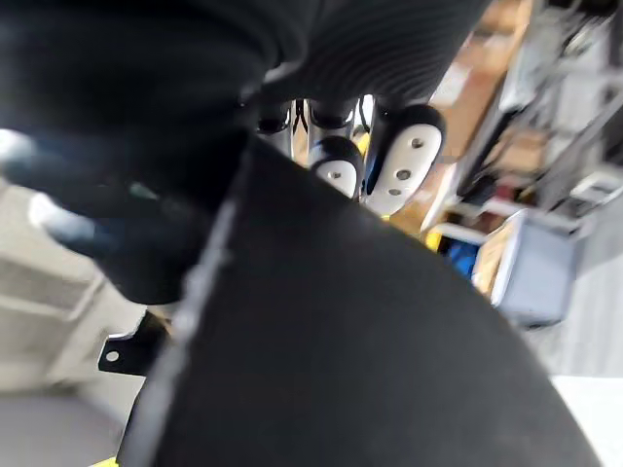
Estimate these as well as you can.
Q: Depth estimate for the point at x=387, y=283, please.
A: ~61 mm
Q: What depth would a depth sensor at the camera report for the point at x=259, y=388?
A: ~45 mm
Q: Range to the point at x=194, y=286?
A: ~53 mm
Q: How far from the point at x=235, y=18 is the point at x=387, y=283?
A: ~51 mm
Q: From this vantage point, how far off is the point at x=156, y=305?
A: ~71 mm
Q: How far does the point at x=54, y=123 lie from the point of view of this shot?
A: ~40 mm
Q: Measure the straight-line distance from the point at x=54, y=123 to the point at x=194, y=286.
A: ~31 mm
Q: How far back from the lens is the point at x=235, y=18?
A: ~38 mm
